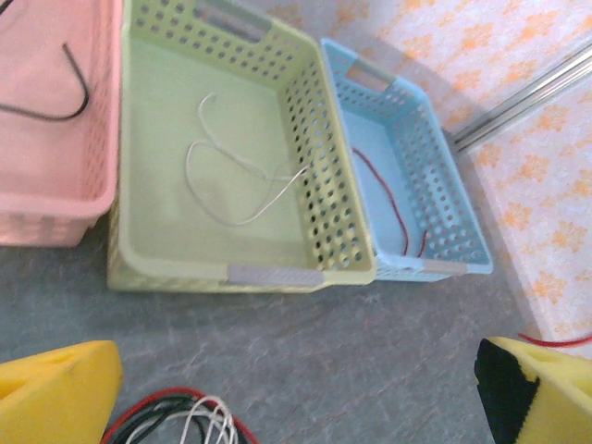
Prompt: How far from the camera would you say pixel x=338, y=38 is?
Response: 0.539 metres

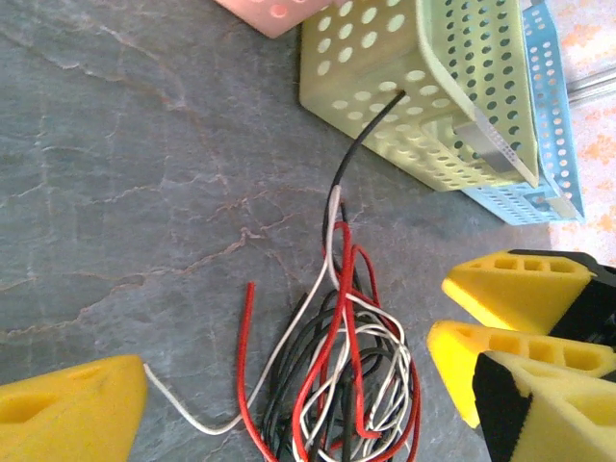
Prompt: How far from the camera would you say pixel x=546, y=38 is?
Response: 0.520 metres

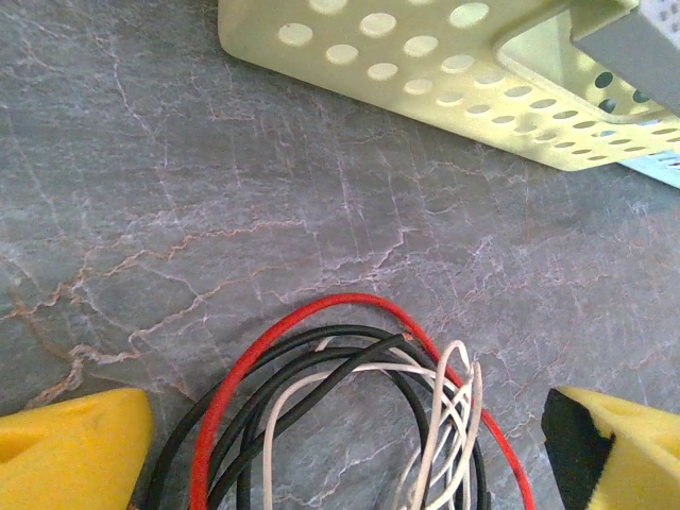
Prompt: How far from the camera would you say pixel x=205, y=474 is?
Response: 0.093 metres

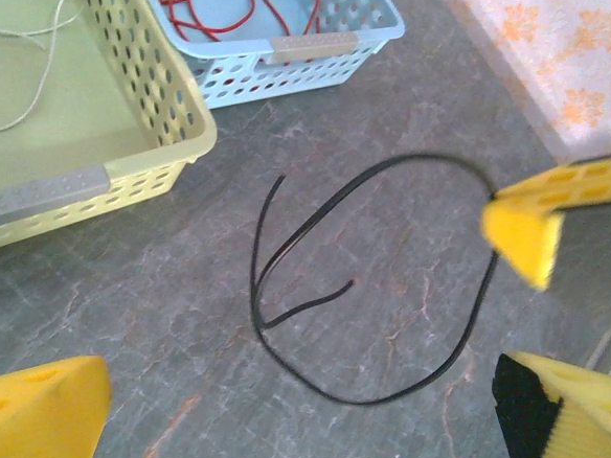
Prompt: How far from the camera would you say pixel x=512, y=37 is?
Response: 0.581 metres

